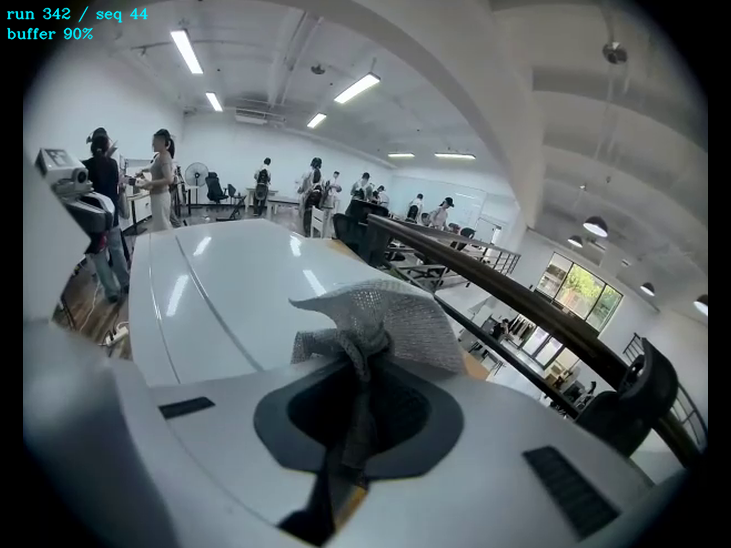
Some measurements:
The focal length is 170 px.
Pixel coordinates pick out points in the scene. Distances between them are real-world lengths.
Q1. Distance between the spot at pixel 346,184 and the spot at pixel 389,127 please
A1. 8.1 ft

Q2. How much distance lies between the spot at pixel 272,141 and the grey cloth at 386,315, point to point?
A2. 20.8 ft

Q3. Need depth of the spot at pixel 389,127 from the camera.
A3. 14.0 ft

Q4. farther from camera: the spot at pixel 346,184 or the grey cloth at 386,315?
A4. the spot at pixel 346,184

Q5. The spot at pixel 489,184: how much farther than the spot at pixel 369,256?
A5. 8.2 ft

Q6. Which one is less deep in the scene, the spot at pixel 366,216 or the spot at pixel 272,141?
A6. the spot at pixel 366,216

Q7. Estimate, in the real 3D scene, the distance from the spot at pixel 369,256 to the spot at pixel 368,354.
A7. 3.7 ft

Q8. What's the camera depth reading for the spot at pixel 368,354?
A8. 0.3 ft

